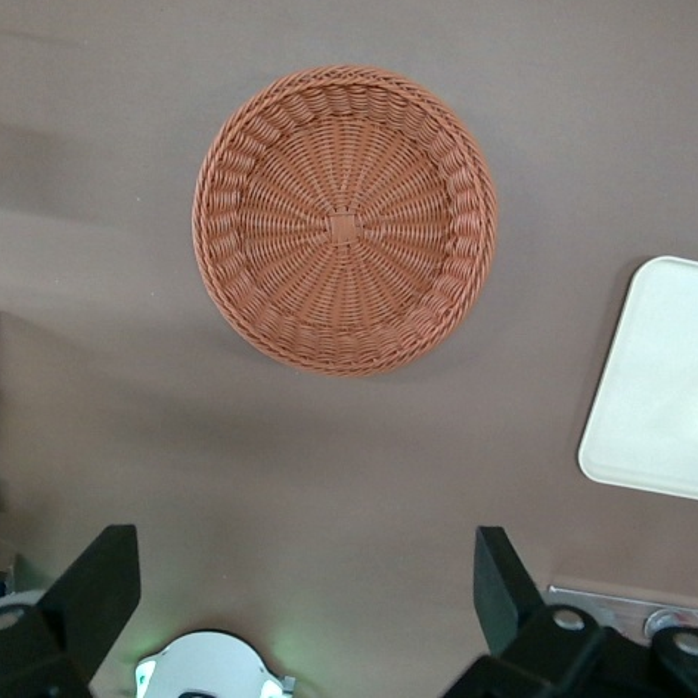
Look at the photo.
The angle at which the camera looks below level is 77°.
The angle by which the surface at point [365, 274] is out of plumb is 88°.
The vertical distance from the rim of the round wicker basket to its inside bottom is 4.5cm.
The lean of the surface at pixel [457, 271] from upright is 35°.
